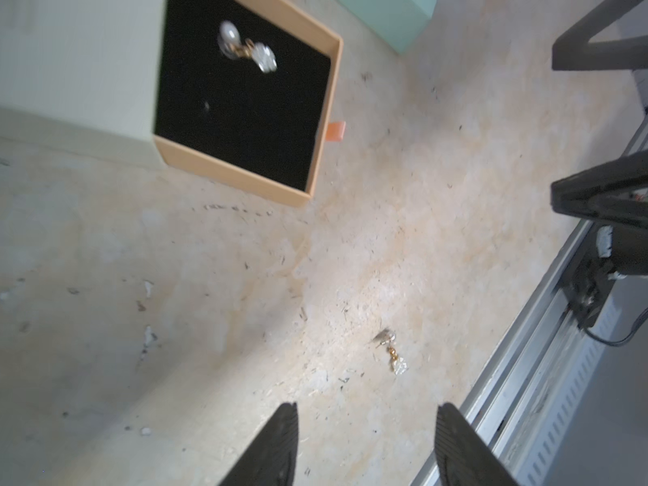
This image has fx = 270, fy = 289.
depth of the spot at (469, 207)
Answer: Roughly 0.228 m.
In this photo, does the spot at (45, 370) lie less than 0.2 m from the point the shot was taken from? Reply YES or NO.
Answer: YES
Depth reading at the spot at (177, 332)?
Answer: I'd estimate 0.147 m.
the depth at the spot at (469, 28)?
Answer: Roughly 0.244 m.
Check: the spot at (163, 147) nearer than 0.05 m to camera? Reply YES or NO.
Answer: NO
camera to the spot at (353, 176) distance pls
Answer: It's roughly 0.189 m from the lens.
